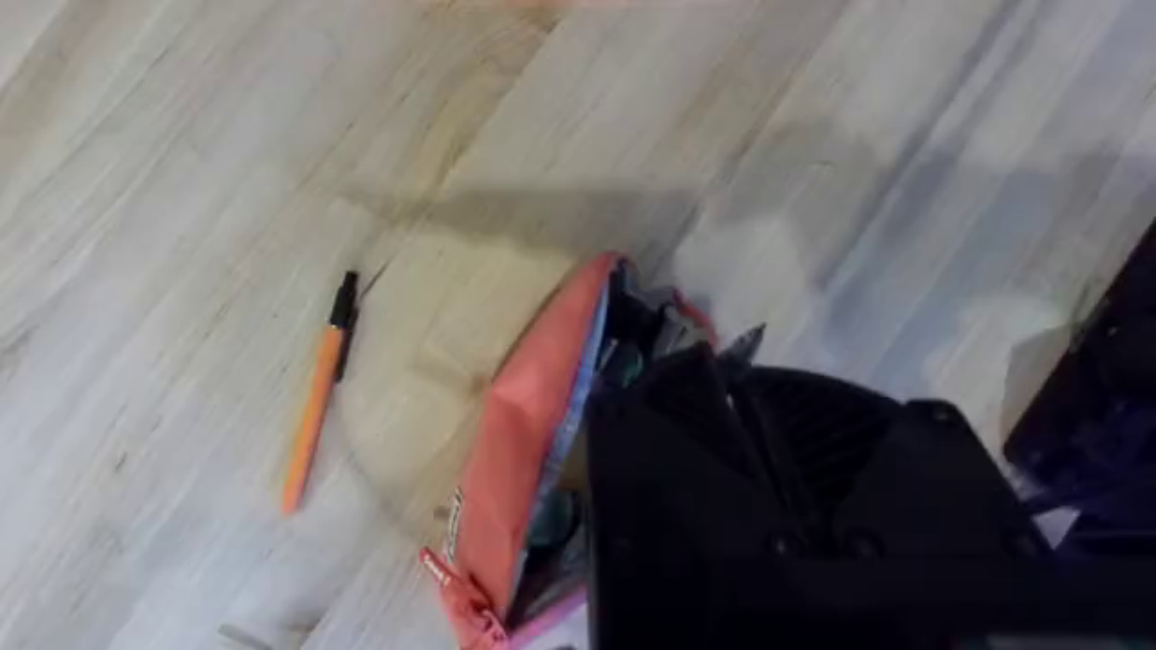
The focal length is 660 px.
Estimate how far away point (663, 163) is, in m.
0.399
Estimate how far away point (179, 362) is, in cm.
37.9
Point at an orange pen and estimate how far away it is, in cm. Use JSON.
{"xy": [318, 390], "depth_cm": 37.9}
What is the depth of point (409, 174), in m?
0.388
